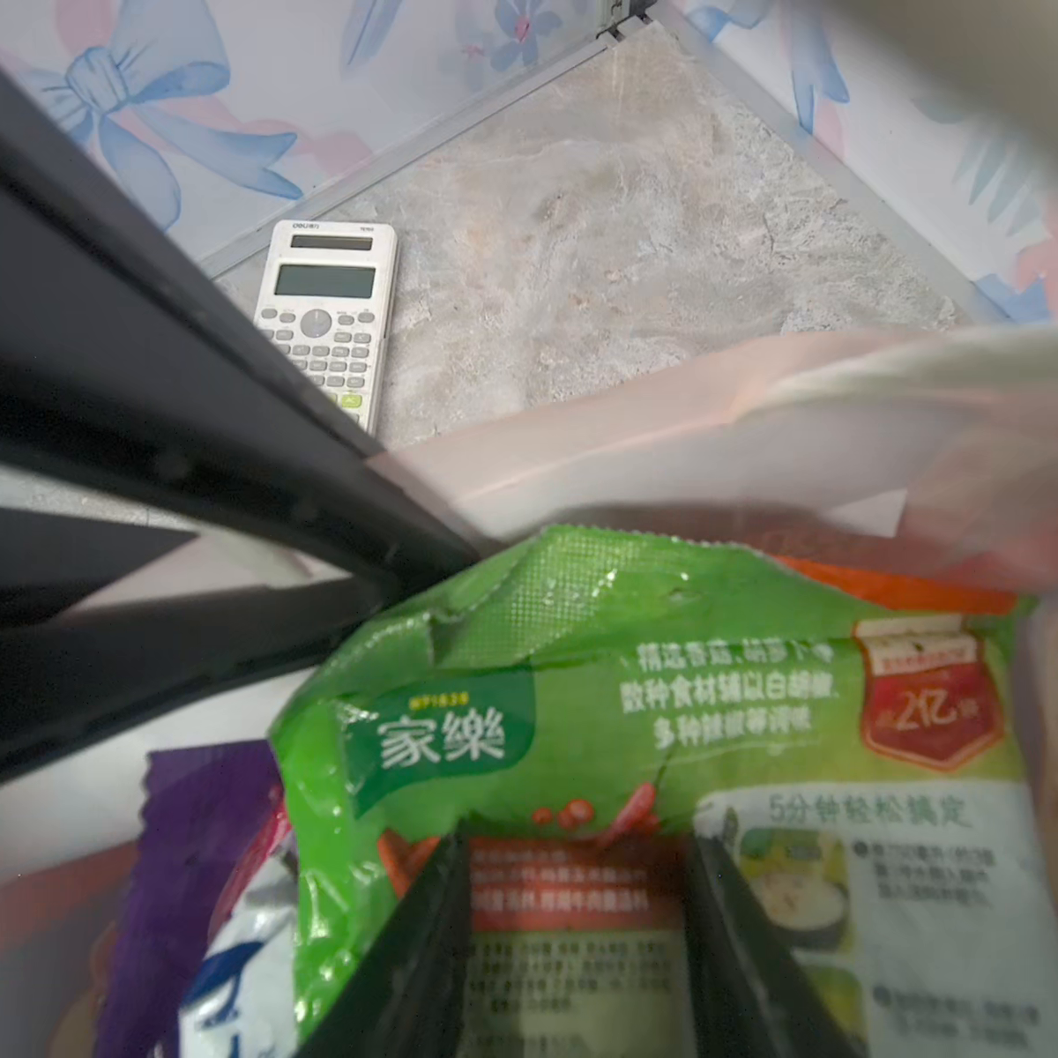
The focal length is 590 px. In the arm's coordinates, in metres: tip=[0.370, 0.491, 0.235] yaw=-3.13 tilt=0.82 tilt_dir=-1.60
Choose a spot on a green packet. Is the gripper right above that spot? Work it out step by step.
Green packet: pixel (627, 685)
Where the gripper would land: (572, 867)
Gap right in the image ~ 0.008 m
Gap up in the image ~ 0.026 m
Image right, in the arm's axes = (cos(yaw), sin(yaw)) = (cos(-3.13), sin(-3.13)) = (-1.000, -0.012)
Image up, in the arm's axes = (-sin(yaw), cos(yaw)) = (0.012, -1.000)
Move = gap right * image right + gap up * image up = 0.008 * (-1.000, -0.012) + 0.026 * (0.012, -1.000) = (-0.008, -0.026) m
New position = tip + move = (0.370, 0.491) + (-0.008, -0.026) = (0.362, 0.465) m
Length of the move = sqrt((-0.008)**2 + (-0.026)**2) = 0.027 m
Lined up (within 0.02 m)? 0.027 >= 0.02, so no
